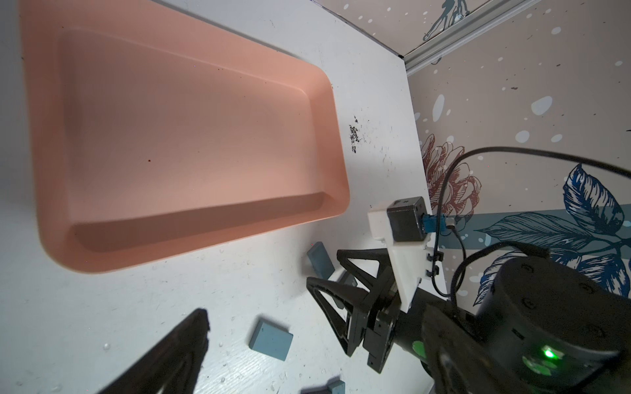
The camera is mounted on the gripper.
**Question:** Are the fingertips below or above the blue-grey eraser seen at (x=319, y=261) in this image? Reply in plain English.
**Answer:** The fingertips appear below the blue-grey eraser seen at (x=319, y=261) in the image.

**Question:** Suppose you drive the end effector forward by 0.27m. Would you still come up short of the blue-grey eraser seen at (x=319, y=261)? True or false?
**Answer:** False

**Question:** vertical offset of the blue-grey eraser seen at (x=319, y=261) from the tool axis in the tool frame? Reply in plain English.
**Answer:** The TCP, moving up or down in the gripper frame to center on the blue-grey eraser seen at (x=319, y=261), needs to go 0.121m down.

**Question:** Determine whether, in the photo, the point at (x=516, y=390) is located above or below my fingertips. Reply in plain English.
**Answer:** The point at (x=516, y=390) appears below the fingertips in the photo.

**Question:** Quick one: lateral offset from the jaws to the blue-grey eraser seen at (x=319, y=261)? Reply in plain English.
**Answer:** For the blue-grey eraser seen at (x=319, y=261): 0.007m to the right.

